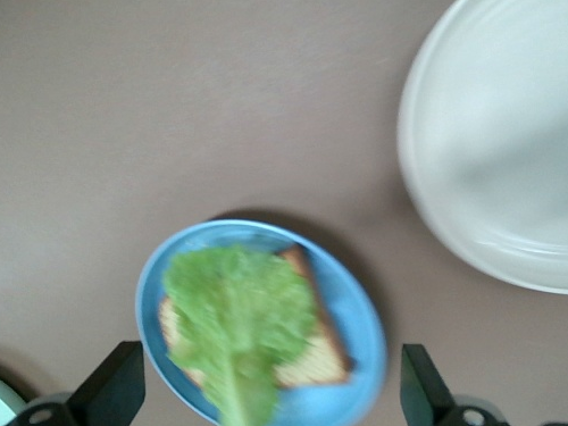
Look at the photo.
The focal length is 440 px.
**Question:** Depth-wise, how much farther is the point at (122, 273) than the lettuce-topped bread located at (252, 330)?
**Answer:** 78 mm.

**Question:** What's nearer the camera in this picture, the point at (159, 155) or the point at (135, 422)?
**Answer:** The point at (159, 155).

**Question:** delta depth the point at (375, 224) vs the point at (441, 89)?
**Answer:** 58 mm.

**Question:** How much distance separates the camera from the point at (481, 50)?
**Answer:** 237 mm.

